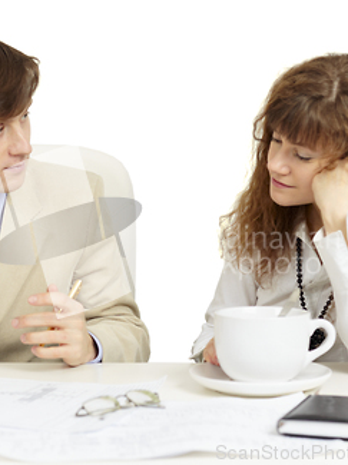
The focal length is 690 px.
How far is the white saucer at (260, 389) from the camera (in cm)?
99.2
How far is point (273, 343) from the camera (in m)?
0.988
